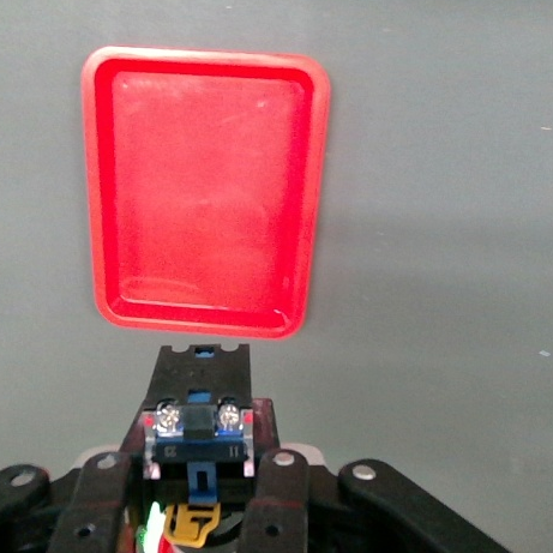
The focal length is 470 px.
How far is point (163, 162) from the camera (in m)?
0.549
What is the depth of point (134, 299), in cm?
61.4
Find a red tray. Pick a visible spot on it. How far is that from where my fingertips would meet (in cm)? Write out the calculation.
Where the fingertips would meet: at (208, 446), depth: about 16.4 cm
Red tray: at (205, 139), depth: about 53.6 cm
Ahead = object depth - fingertip depth = 53.6 - 16.4 = 37.2 cm
Right of the fingertips: about -2.6 cm
Down from the fingertips: about -21.3 cm
Straight-line distance = sqrt(ahead^2 + right^2 + down^2) = sqrt(37.2^2 + (-2.6)^2 + (-21.3)^2) = 42.9 cm
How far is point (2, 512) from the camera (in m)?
0.098
